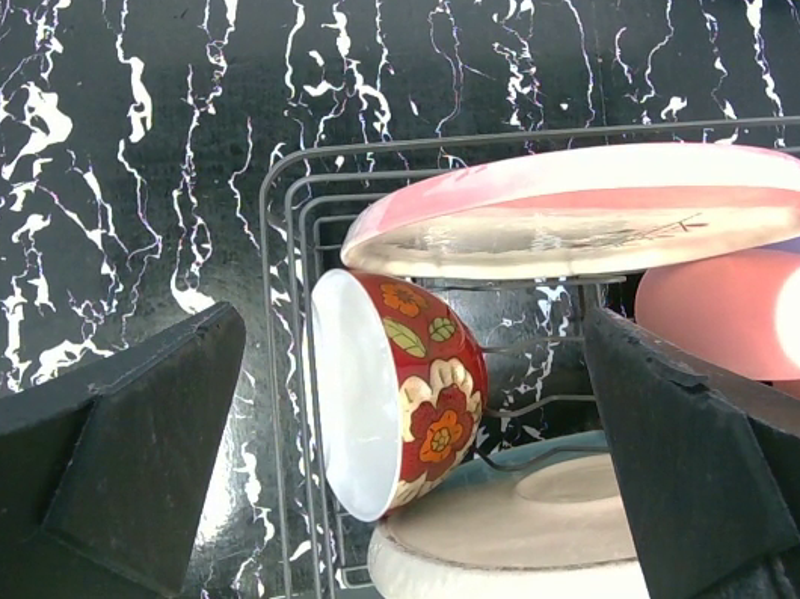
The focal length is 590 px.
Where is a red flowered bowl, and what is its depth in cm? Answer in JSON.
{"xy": [402, 379], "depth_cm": 22.9}
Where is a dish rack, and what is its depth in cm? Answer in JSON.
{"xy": [332, 539], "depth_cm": 34.7}
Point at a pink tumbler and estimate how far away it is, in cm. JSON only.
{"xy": [764, 313], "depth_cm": 26.9}
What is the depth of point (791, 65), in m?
0.426
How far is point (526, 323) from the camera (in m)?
0.377
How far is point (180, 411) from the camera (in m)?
0.109
